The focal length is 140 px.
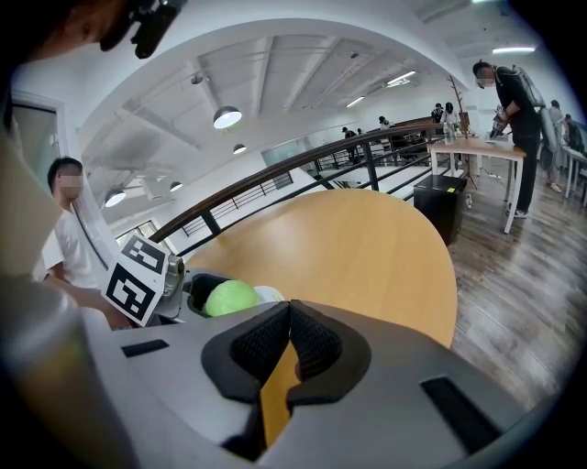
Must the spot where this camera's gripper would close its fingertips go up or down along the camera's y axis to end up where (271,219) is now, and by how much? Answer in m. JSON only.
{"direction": "up", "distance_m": 0.111}

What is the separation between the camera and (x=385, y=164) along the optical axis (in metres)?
3.58

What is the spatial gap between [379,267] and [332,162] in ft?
22.70

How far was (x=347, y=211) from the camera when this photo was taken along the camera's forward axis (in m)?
0.43

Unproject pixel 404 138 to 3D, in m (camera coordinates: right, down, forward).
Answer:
(2.917, -2.441, 2.648)

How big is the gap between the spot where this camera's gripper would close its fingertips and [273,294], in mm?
157

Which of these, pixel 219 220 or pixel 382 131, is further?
pixel 219 220

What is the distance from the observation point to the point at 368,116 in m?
5.61

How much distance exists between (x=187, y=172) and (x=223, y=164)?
1693 mm

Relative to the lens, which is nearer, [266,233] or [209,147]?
[266,233]

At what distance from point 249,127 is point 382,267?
7.04m

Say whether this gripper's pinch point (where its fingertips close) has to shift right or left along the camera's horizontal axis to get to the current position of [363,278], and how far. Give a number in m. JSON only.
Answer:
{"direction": "right", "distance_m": 0.124}

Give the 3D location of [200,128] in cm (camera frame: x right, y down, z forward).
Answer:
(-335.4, -373.0, 377.0)

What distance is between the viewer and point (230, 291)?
185 millimetres

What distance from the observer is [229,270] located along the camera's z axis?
1.303ft

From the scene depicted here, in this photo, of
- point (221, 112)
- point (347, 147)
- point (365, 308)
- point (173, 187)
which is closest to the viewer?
point (365, 308)

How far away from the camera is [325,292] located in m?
0.22

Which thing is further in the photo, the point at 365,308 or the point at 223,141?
the point at 223,141

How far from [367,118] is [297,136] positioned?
4088mm

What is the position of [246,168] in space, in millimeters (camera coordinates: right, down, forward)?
(-2151, -2922, 5876)

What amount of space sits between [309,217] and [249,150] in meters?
6.57

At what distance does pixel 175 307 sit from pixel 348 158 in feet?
21.54

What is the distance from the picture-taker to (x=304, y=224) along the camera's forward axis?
0.47 metres

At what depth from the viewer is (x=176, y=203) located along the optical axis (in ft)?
17.79

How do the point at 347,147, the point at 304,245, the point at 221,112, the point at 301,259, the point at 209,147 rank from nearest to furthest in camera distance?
the point at 301,259 < the point at 304,245 < the point at 347,147 < the point at 221,112 < the point at 209,147

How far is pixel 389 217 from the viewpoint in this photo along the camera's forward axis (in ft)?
1.02

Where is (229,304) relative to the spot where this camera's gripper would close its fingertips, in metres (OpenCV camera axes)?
(-0.081, 0.049, 0.064)
